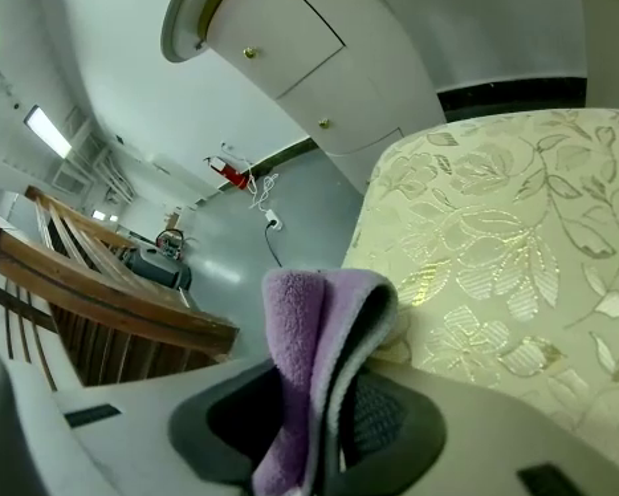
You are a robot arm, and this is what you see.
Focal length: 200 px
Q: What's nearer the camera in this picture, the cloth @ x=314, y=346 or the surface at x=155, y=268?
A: The cloth @ x=314, y=346.
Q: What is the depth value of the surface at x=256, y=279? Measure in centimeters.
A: 105.5 centimeters.
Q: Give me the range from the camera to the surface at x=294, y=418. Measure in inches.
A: 3.1 inches.
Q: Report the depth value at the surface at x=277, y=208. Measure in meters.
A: 1.238 meters.
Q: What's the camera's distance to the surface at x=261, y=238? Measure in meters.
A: 1.218 meters.
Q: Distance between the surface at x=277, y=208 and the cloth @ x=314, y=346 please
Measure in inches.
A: 47.5 inches.
